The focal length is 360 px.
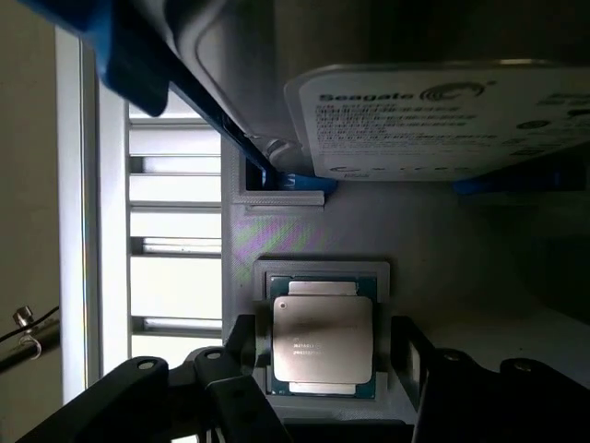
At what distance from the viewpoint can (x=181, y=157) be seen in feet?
0.574

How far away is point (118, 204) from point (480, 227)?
17.0 cm

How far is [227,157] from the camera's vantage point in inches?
6.58

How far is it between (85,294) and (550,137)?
0.197 m

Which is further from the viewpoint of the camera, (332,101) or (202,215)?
(202,215)

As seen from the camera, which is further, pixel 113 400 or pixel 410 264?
pixel 410 264

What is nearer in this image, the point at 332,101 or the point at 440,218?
the point at 332,101

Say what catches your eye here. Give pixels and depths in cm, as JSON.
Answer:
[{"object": "cpu", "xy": [323, 346], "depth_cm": 15.3}, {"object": "blue bracket", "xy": [130, 65], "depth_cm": 3.9}, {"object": "hard drive", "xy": [433, 115], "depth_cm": 5.7}]

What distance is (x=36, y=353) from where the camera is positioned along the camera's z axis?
1.205 feet

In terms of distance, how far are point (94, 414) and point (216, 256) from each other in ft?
0.343

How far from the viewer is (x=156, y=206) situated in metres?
0.177

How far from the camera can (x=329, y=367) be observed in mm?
153

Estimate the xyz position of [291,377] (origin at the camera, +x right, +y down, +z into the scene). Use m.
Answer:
(-0.001, 0.065, 0.154)

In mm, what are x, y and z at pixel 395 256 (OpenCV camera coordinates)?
(45, 14, 163)

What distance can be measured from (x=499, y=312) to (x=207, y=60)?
16.6 cm

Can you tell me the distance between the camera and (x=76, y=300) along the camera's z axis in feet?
0.591

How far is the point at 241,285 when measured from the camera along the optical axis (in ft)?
0.552

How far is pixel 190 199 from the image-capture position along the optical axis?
175 millimetres
